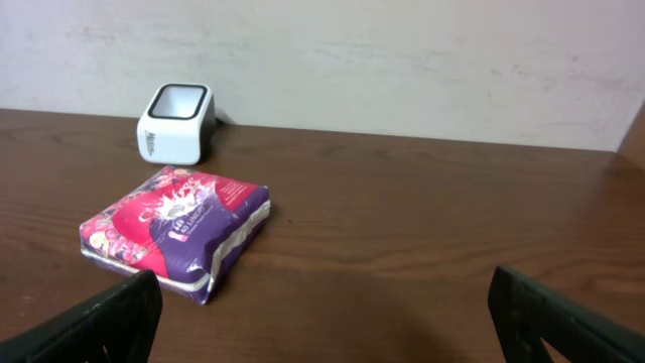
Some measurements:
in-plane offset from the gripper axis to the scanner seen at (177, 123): left 20cm, down 4cm
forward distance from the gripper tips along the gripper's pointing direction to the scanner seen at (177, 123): 36cm
